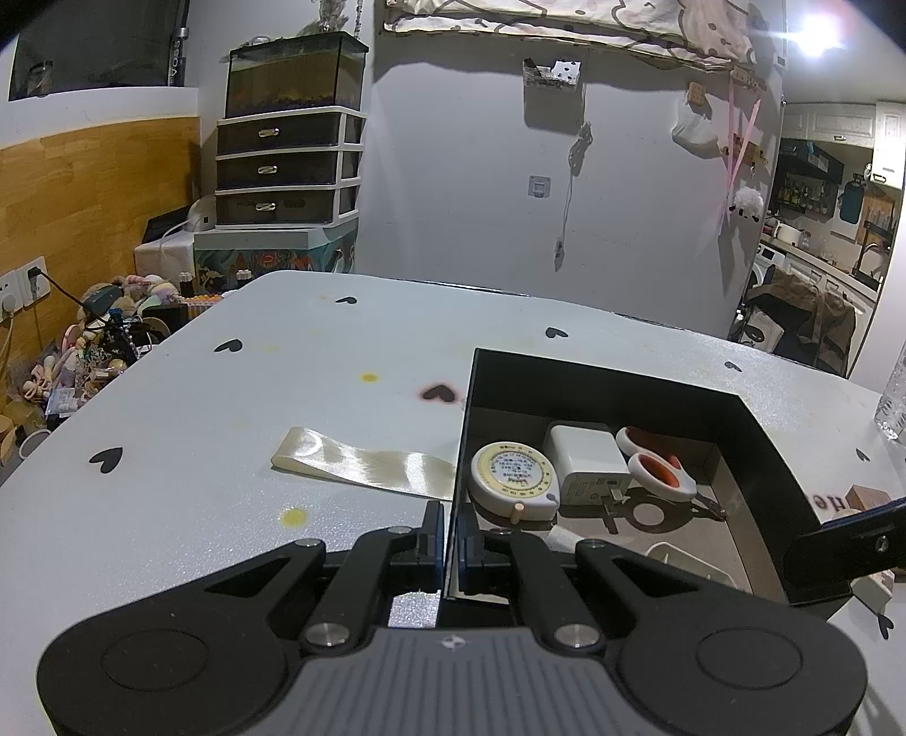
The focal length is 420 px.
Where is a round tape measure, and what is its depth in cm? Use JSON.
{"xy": [514, 481], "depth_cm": 23.9}
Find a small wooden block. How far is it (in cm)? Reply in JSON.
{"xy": [696, 90], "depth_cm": 69.8}
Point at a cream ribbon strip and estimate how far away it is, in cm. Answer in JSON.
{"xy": [310, 453], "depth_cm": 25.9}
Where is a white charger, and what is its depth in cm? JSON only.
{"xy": [586, 458], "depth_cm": 24.5}
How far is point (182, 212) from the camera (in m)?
0.92
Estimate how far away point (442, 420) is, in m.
0.31
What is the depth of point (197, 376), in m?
0.33
